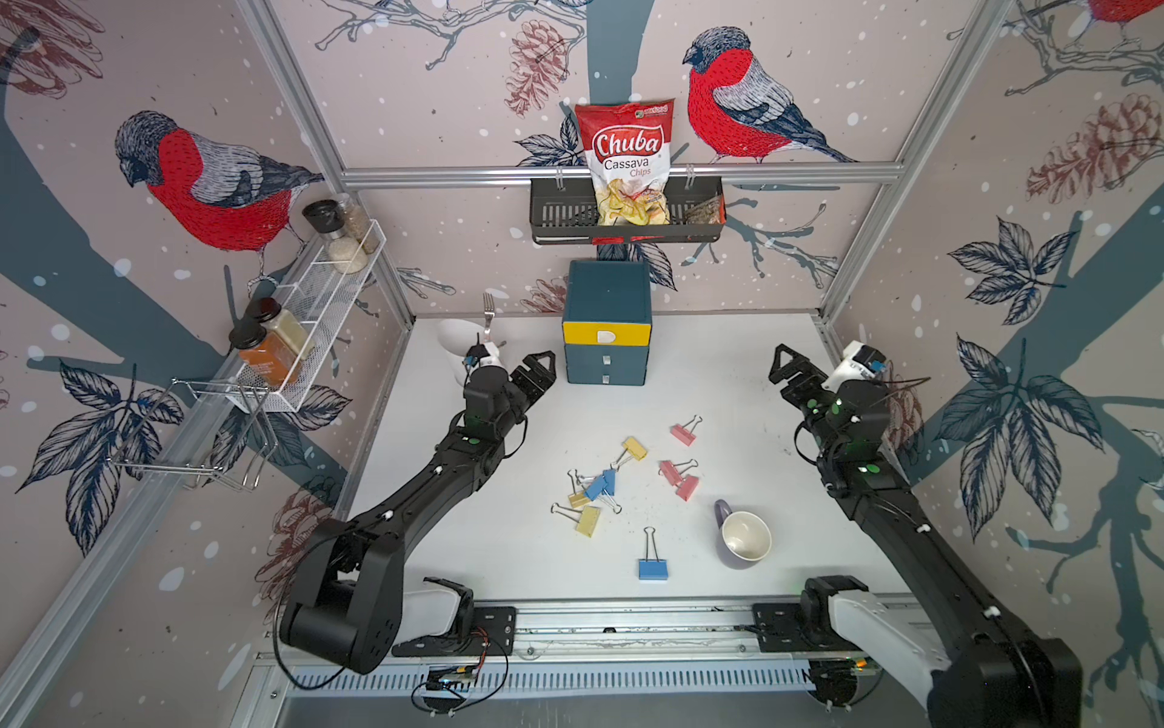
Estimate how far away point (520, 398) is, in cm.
74.7
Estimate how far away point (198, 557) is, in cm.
64.5
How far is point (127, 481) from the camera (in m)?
0.544
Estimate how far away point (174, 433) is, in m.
0.593
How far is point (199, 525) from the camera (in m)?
0.640
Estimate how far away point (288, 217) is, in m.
0.828
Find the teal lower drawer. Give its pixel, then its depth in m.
(588, 363), 0.985 m
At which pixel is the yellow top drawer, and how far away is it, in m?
(572, 333), 0.932 m
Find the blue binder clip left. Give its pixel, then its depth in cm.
(599, 483), 90.5 cm
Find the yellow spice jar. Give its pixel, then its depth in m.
(284, 323), 0.676 m
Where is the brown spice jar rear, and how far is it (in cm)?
(356, 222), 86.1 cm
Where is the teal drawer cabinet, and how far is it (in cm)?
(607, 327), 94.0 cm
